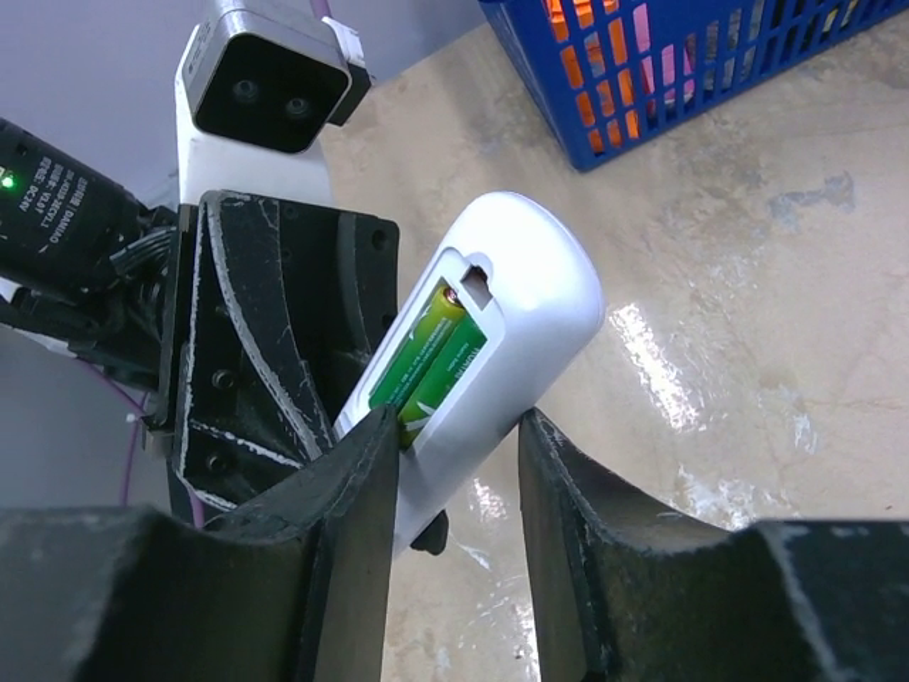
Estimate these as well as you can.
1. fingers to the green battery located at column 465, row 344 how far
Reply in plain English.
The green battery located at column 465, row 344 sits 0.026 m from the gripper's fingertips.
